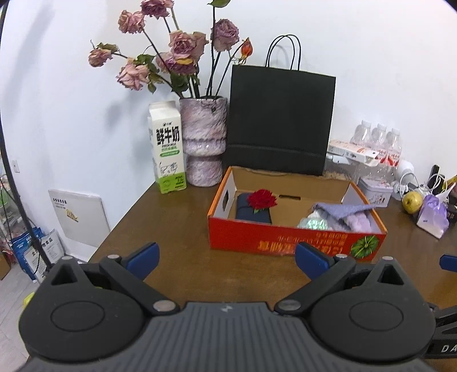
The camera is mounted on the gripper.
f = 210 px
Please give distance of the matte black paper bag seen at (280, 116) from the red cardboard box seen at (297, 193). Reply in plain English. Straight-line distance, the matte black paper bag seen at (280, 116) to the red cardboard box seen at (297, 193): 7.8 inches.
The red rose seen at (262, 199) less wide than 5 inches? Yes.
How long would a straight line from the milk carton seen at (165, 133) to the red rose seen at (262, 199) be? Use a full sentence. The direct distance between the milk carton seen at (165, 133) and the red rose seen at (262, 199) works out to 10.7 inches.
